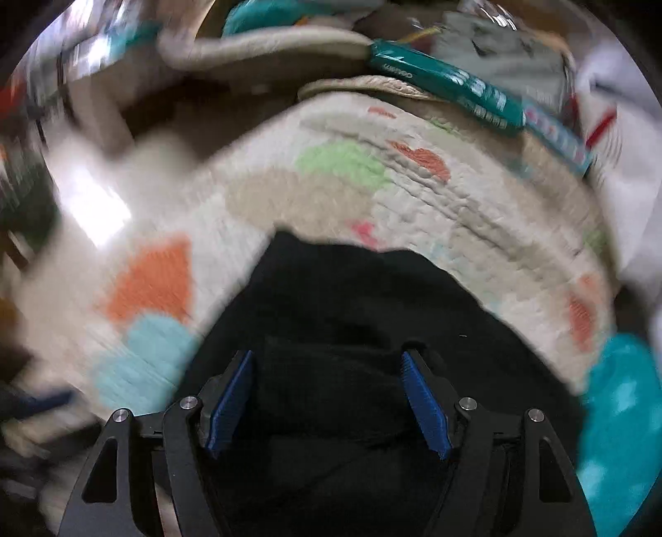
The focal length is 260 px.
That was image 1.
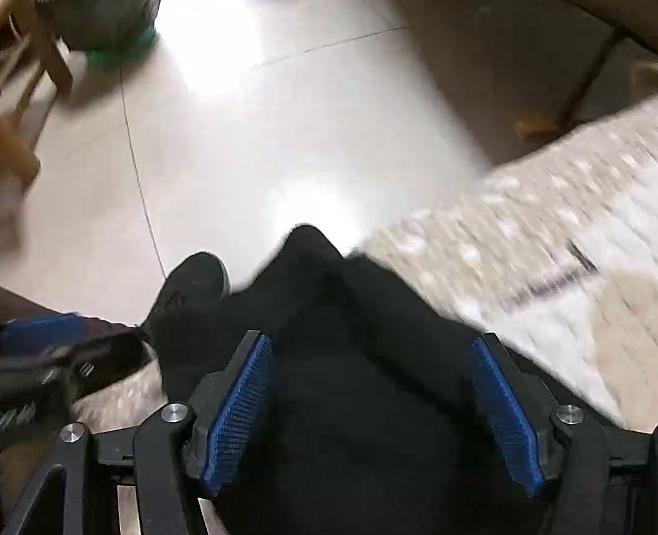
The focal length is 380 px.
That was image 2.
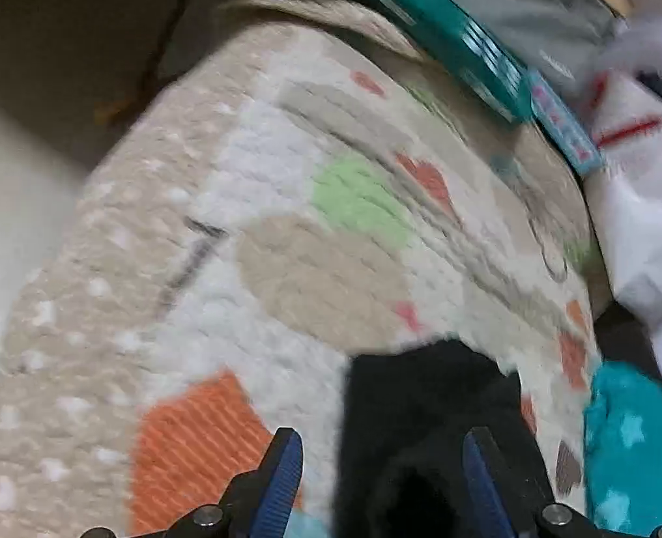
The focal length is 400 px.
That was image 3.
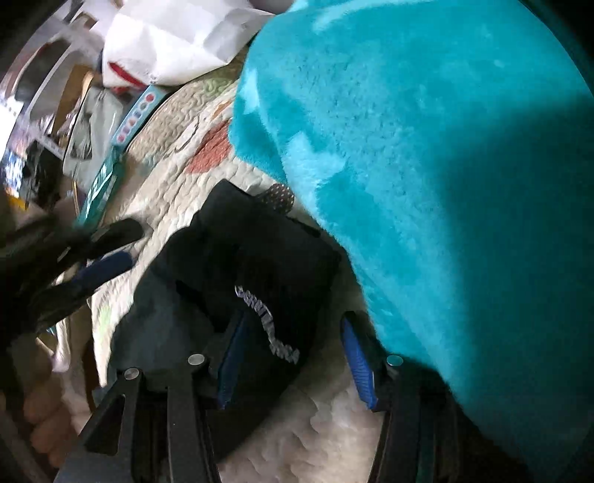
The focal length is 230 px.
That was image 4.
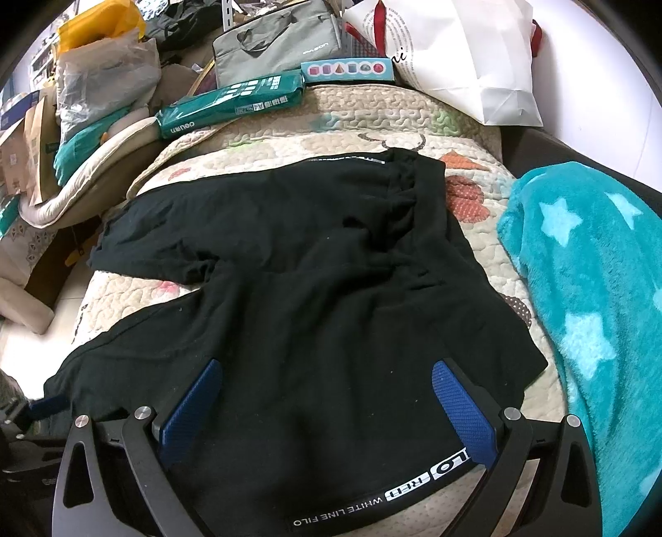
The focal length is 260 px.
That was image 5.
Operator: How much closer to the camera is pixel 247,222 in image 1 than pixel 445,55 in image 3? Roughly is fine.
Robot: 26cm
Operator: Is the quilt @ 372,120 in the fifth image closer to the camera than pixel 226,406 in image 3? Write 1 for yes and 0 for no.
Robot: 0
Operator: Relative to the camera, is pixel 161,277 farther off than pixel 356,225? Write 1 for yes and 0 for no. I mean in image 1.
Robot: 0
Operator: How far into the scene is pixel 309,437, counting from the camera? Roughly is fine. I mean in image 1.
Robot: about 12cm
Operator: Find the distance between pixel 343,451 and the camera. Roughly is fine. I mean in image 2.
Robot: about 13cm
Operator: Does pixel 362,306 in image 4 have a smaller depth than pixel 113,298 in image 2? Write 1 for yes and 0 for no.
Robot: 1
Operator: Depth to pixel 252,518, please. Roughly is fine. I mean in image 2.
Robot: about 12cm
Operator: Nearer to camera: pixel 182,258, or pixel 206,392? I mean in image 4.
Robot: pixel 206,392
